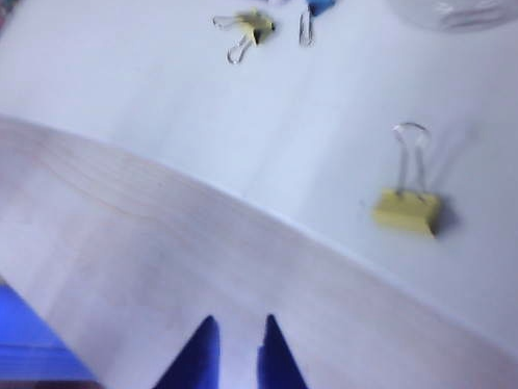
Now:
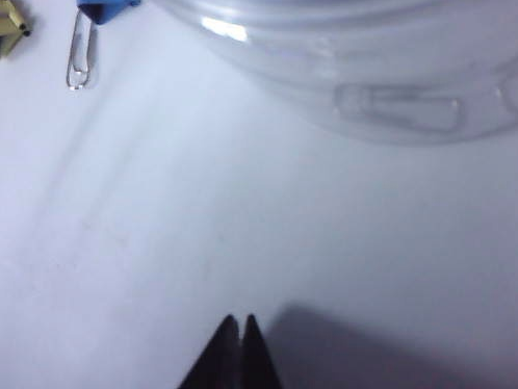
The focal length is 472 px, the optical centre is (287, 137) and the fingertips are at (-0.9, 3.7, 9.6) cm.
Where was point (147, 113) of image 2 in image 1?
[344, 49]
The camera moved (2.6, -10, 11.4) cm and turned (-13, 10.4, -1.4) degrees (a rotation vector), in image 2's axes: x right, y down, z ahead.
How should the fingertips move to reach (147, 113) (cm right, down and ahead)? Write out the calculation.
Match in image 1: (344, 49)
Lens distortion: small
Without the rotation = (344, 49) rotated by (13, -10.4, 1.4) degrees = (262, -68)
Disparity in y = -68 − 113 = -181 px
Pixels from centre = -68 − 137 = -205 px
Depth = (focal length × move down − pixels from centre × move ahead) ÷ disparity = (472 × (-10) − (-205) × 11.4) ÷ (-181) = (-4720 − (-2337)) ÷ (-181) = -2383 ÷ (-181) = 13.2 cm
Right of the camera = (x − centre x) × depth ÷ focal length = (147 − 287) × 13.2 ÷ 472 = -3.9 cm
Down from the camera = (y − centre y) × depth ÷ focal length = (113 − 137) × 13.2 ÷ 472 = -0.7 cm
Offset = (right, down, depth) − fingertips = (-3.9, -0.7, 13.2) − (-0.9, 3.7, 9.6) = (-3.0, -4.4, 3.6) cm
Would closing now pinch that exact spot? no
